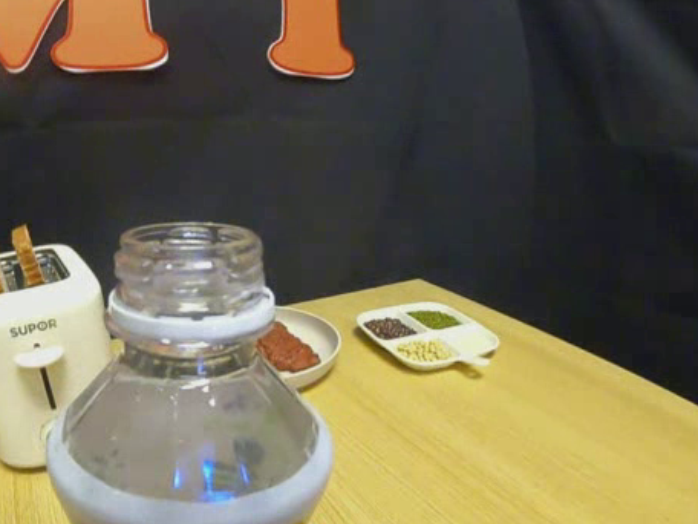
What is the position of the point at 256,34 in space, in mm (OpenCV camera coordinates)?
(-103, -371, 638)

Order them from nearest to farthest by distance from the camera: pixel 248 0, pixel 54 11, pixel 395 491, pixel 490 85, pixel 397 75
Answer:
pixel 395 491 → pixel 54 11 → pixel 248 0 → pixel 397 75 → pixel 490 85

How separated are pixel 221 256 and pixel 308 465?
48 millimetres

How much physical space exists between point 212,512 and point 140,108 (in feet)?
2.00

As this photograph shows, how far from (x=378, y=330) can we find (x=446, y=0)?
0.74 metres

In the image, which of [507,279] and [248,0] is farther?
[507,279]

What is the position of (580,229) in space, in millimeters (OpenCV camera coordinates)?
(566, -105, 1117)

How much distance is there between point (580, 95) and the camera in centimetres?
101.7

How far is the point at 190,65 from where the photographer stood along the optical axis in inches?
23.30

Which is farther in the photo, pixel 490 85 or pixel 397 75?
pixel 490 85

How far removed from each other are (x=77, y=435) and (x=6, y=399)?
27.3 centimetres

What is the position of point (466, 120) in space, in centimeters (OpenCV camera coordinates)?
(24.3, -31.4, 93.3)

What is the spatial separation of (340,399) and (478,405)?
0.14 metres

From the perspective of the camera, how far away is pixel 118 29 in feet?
1.71

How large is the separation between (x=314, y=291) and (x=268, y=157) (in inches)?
9.96

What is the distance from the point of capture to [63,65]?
1.610 feet

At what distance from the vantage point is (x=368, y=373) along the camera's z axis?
52.2 cm

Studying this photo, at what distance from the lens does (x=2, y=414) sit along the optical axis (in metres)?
0.27

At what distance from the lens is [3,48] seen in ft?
1.45

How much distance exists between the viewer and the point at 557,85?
1.05 metres

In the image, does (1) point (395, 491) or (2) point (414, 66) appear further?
(2) point (414, 66)

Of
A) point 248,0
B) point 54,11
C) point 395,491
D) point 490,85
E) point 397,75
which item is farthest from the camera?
point 490,85

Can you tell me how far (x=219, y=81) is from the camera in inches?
24.47
